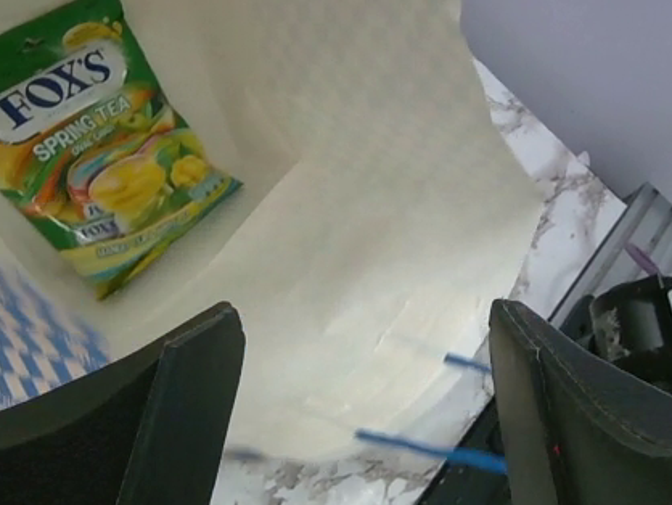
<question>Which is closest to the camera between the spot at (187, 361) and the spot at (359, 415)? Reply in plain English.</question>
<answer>Of the spot at (187, 361) and the spot at (359, 415), the one in front from the camera's view is the spot at (187, 361).</answer>
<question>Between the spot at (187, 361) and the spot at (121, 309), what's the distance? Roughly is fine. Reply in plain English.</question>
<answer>The Euclidean distance from the spot at (187, 361) to the spot at (121, 309) measures 337 millimeters.</answer>
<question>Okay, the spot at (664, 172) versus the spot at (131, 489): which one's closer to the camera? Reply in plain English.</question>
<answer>Looking at the spot at (664, 172) and the spot at (131, 489), the camera sits closer to the spot at (131, 489).</answer>
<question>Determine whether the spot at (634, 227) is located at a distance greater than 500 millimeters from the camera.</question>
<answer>yes</answer>
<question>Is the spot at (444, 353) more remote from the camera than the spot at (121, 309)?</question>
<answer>no</answer>
